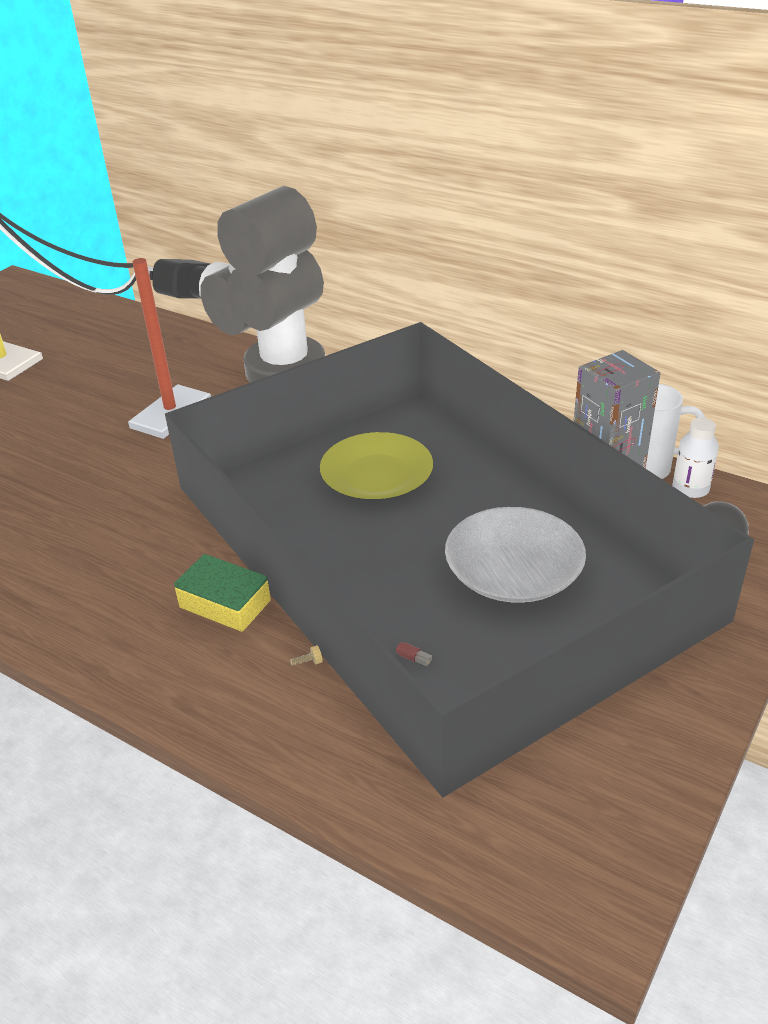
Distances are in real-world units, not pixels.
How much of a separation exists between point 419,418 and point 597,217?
0.437 metres

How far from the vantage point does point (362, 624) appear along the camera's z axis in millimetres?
944

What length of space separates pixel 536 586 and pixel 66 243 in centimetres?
281.1

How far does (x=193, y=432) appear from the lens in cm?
128.6

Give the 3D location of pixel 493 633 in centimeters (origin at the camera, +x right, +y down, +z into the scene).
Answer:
(12.2, 13.5, 108.9)

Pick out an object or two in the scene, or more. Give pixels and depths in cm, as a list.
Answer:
- plate (376, 465): 133.7 cm
- sponge (223, 592): 110.5 cm

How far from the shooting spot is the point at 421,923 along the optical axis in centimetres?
176.1

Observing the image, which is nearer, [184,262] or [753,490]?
[753,490]

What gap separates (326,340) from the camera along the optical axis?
6.522 ft

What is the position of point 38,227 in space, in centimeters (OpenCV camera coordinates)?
(-116.9, -96.2, 331.7)

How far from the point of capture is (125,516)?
1.283m

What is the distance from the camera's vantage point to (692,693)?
1.015 metres

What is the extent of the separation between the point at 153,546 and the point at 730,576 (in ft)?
2.249

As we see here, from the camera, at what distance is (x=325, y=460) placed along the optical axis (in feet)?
4.358

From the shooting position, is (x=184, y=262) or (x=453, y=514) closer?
(x=453, y=514)

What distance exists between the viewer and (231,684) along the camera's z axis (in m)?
1.050

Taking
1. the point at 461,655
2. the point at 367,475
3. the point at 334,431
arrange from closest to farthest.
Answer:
the point at 461,655
the point at 367,475
the point at 334,431

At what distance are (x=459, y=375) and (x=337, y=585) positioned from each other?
385 mm
